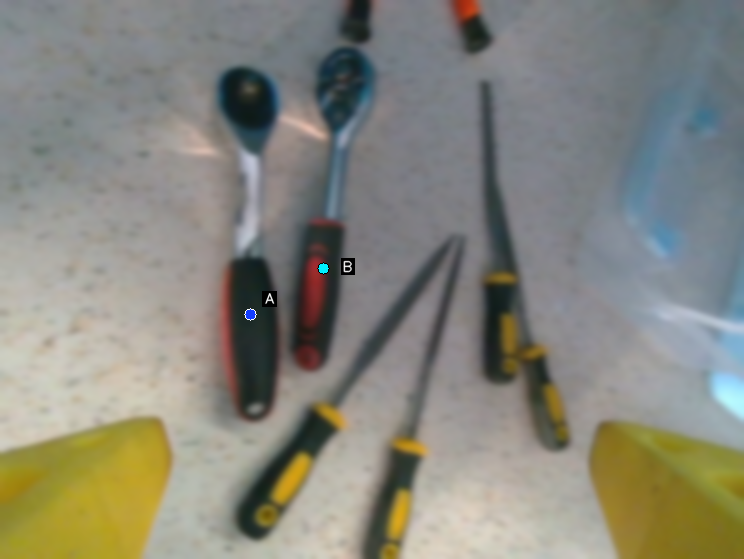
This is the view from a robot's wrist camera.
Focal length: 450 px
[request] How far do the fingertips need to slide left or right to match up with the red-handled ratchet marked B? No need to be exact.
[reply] Left 1 inch
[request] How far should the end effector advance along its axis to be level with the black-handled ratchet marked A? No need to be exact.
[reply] 4 inches
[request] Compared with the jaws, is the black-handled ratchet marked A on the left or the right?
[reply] Left
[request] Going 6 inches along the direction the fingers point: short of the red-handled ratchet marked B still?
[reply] Nope
